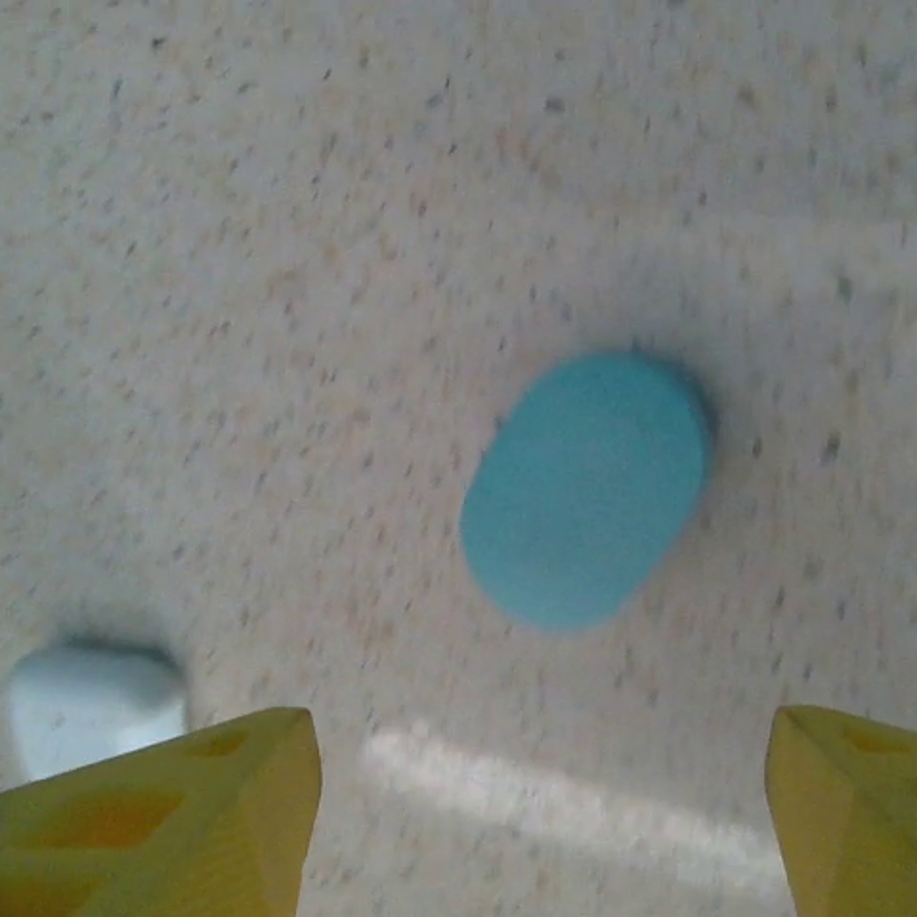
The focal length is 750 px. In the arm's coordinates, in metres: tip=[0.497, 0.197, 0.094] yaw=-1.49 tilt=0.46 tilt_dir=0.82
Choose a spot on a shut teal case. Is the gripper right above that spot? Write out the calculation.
Shut teal case: pixel (585, 490)
Where the gripper would land: (631, 608)
Gap right in the picture ≈ -0.008 m
Gap up in the picture ≈ 0.023 m
Picture right, in the arm's axes = (cos(yaw), sin(yaw)) = (cos(-1.49), sin(-1.49)) = (0.081, -0.997)
Picture up, in the arm's axes = (-sin(yaw), cos(yaw)) = (0.997, 0.081)
Move = gap right · picture right + gap up · picture up = -0.008 · (0.081, -0.997) + 0.023 · (0.997, 0.081) = (0.022, 0.010) m
Target = tip + move = (0.497, 0.197) + (0.022, 0.010) = (0.519, 0.207) m
Length of the move = √(0.022² + 0.010²) = 0.024 m
Lined up (within 0.02 m)? 0.024 ≥ 0.02, so no
